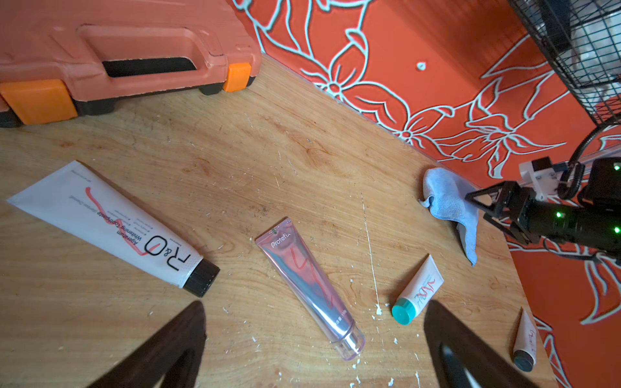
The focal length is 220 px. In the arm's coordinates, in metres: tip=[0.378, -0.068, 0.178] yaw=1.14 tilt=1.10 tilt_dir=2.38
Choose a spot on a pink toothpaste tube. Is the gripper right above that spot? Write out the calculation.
Pink toothpaste tube: at (310, 288)
Where the gripper would land: (227, 320)
Error right in the image ≈ 0.080 m
Error up in the image ≈ 0.029 m
Image right, in the arm's axes = (cos(yaw), sin(yaw)) = (cos(1.14), sin(1.14)) = (0.418, 0.909)
Image up, in the arm's axes = (-sin(yaw), cos(yaw)) = (-0.909, 0.418)
Move = error right × image right + error up × image up = 0.080 × (0.418, 0.909) + 0.029 × (-0.909, 0.418) = (0.007, 0.085) m
Goal = tip + move = (0.378, -0.068) + (0.007, 0.085) = (0.385, 0.017) m
Length of the move = √(0.007² + 0.085²) = 0.085 m
Lined up (within 0.02 m)? 0.085 ≥ 0.02, so no
